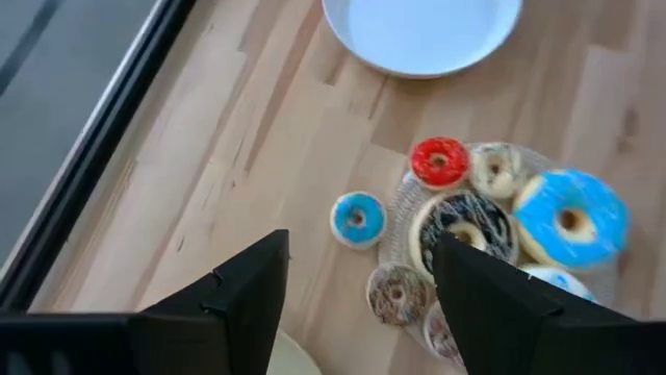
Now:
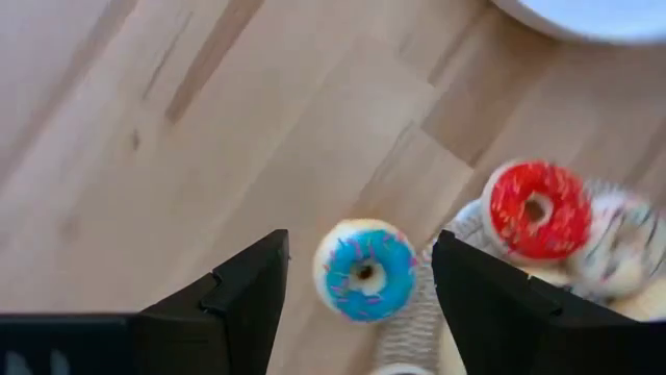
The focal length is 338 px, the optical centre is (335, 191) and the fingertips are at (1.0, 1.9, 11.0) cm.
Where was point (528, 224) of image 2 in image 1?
[433, 168]
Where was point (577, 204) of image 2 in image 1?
[457, 152]
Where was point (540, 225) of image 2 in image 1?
[441, 167]
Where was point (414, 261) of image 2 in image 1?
[381, 205]
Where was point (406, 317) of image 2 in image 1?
[389, 236]
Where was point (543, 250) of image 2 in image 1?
[445, 179]
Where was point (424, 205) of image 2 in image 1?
[384, 179]
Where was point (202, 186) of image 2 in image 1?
[267, 197]
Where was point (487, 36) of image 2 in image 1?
[393, 90]
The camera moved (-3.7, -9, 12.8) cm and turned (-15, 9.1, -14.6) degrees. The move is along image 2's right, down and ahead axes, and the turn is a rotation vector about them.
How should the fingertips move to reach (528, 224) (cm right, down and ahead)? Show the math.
Same point in image 1: (433, 168)
Lens distortion: small
Without the rotation = (433, 168) rotated by (15, -9.1, 14.6) degrees = (394, 98)
Disparity in x = 394 - 528 = -134 px
Pixels from centre = 394 - 335 = 59 px
Depth = (focal length * move right - pixels from centre * move ahead) / disparity = (338 * (-3.7) - 59 * 12.8) / (-134) = (-1250.6 - 755.2) / (-134) = -2005.8 / (-134) = 15.0 cm
Right of the camera = (x - centre x) * depth / focal length = (528 - 335) * 15.0 / 338 = 8.6 cm
Down from the camera = (y - centre y) * depth / focal length = (224 - 191) * 15.0 / 338 = 1.5 cm
Offset = (right, down, depth) - fingertips = (8.6, 1.5, 15.0) - (1.0, 1.9, 11.0) = (7.6, -0.4, 4.0) cm
Is that point where the fingertips would close? no
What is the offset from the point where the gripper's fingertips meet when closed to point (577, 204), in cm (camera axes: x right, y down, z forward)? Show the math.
Same point in image 1: (457, 152)
Lens distortion: small
Without the rotation = (457, 152) rotated by (15, -9.1, 14.6) degrees = (421, 89)
Disparity in x = 421 - 577 = -156 px
Pixels from centre = 421 - 335 = 86 px
Depth = (focal length * move right - pixels from centre * move ahead) / disparity = (338 * (-3.7) - 86 * 12.8) / (-156) = (-1250.6 - 1100.8) / (-156) = -2351.4 / (-156) = 15.1 cm
Right of the camera = (x - centre x) * depth / focal length = (577 - 335) * 15.1 / 338 = 10.8 cm
Down from the camera = (y - centre y) * depth / focal length = (204 - 191) * 15.1 / 338 = 0.6 cm
Offset = (right, down, depth) - fingertips = (10.8, 0.6, 15.1) - (1.0, 1.9, 11.0) = (9.8, -1.3, 4.1) cm
Is that point where the fingertips would close? no
